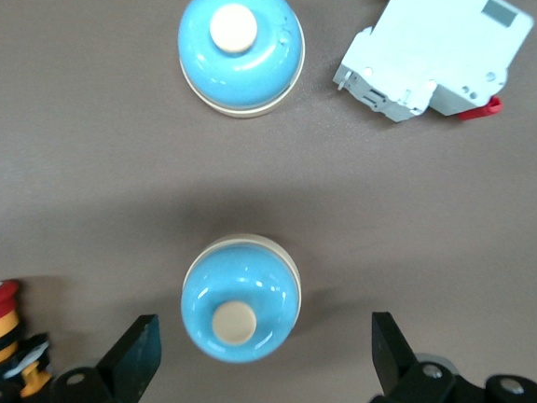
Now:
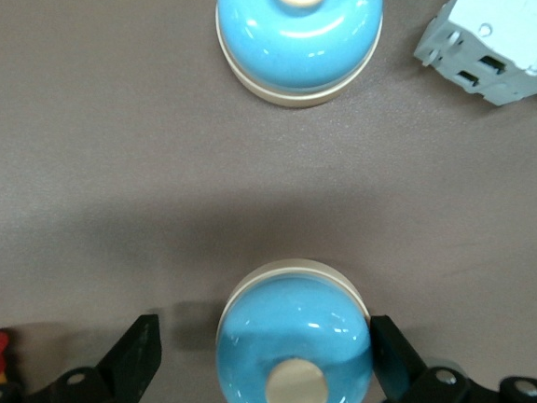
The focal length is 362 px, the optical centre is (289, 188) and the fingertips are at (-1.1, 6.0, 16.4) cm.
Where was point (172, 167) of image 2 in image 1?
[145, 160]
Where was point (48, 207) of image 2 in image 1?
[49, 187]
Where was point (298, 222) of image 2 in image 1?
[243, 206]
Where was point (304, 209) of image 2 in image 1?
[247, 196]
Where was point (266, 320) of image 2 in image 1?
[217, 275]
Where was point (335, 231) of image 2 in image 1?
[271, 214]
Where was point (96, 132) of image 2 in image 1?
[86, 131]
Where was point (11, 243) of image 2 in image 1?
[19, 214]
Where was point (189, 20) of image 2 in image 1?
[161, 45]
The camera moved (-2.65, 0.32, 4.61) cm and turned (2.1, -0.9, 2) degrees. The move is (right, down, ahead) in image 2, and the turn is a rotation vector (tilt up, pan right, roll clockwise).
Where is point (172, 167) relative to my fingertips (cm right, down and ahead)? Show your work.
Match in image 1: (145, 160)
Lens distortion: small
Corrected for the turn = (145, 160) rotated by (-2.1, 0.9, -2) degrees = (151, 178)
Shift in x = 151 − 172 = -21 px
Pixels from centre = 151 − 289 = -138 px
Depth = (focal length × move right − pixels from centre × move ahead) / shift = (362 × (-2.65) − (-138) × 4.61) / (-21) = (-959.3 − (-636.18)) / (-21) = -323.12 / (-21) = 15.4 cm
Right of the camera = (x − centre x) × depth / focal length = (172 − 289) × 15.4 / 362 = -5.0 cm
Down from the camera = (y − centre y) × depth / focal length = (167 − 188) × 15.4 / 362 = -0.9 cm
Offset = (right, down, depth) − fingertips = (-5.0, -0.9, 15.4) − (-1.1, 6.0, 16.4) = (-3.9, -6.9, -1.0) cm
Between the fingers? no
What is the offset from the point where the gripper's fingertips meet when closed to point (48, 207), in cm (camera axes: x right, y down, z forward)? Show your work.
Match in image 1: (49, 187)
Lens distortion: small
Corrected for the turn = (49, 187) rotated by (-2.1, 0.9, -2) degrees = (57, 208)
Shift in x = 57 − 48 = 9 px, too small to triangulate
Estimated depth ≈ 15.1 cm
Right of the camera = (x − centre x) × depth / focal length = (48 − 289) × 15.1 / 362 = -10.1 cm
Down from the camera = (y − centre y) × depth / focal length = (207 − 188) × 15.1 / 362 = 0.8 cm
Offset = (right, down, depth) − fingertips = (-10.1, 0.8, 15.1) − (-1.1, 6.0, 16.4) = (-9.0, -5.2, -1.3) cm
Between the fingers? no
